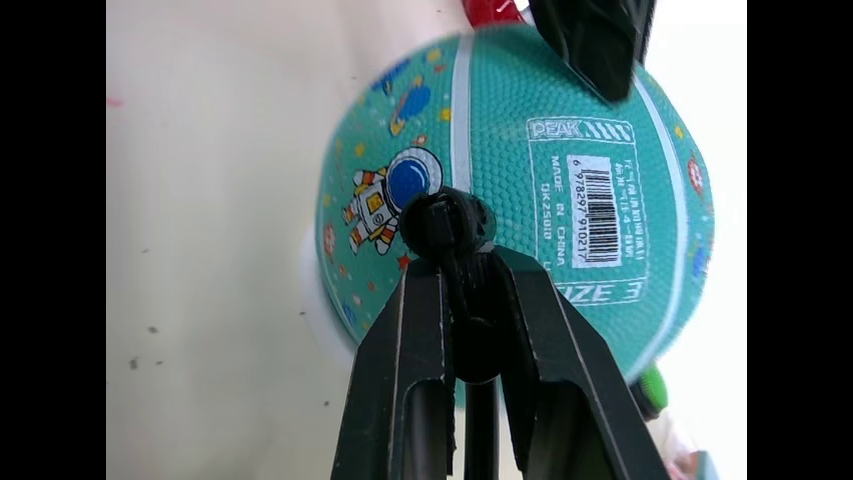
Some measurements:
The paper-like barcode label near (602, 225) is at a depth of 0.108 m.
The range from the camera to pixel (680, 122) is 0.132 m.
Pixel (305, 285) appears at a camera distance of 0.187 m.
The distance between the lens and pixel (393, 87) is 0.133 m.
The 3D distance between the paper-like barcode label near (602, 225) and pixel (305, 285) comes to 0.135 m.
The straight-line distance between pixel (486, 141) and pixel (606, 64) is 0.047 m.
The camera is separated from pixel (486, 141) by 0.112 m.
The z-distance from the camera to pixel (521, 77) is 0.123 m.
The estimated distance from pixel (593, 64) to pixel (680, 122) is 0.040 m.
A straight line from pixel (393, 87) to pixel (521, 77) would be 0.043 m long.
